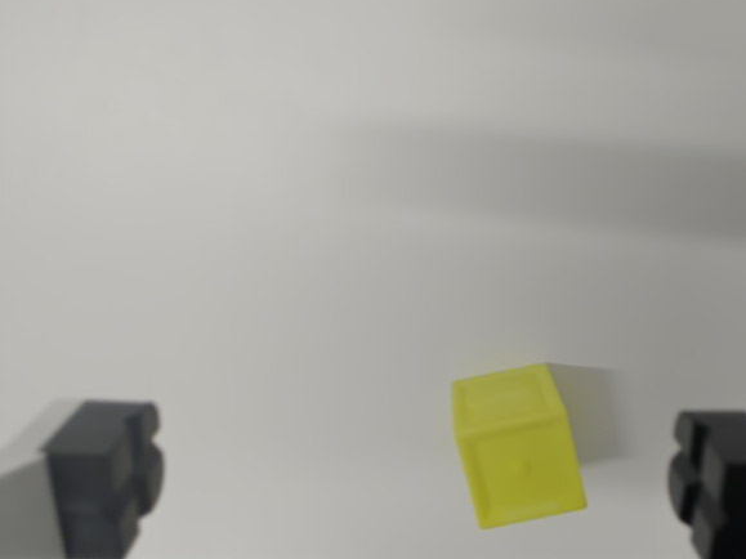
Q1. Could a parallel gripper set to 4 cm close around the yellow cube at (510, 426)?
A1. No

Q2. Measure the yellow cube at (510, 426) for me, longest side. (in cm) Use a full sentence.
A2. Along its longest axis, the yellow cube at (510, 426) measures 7.3 cm.

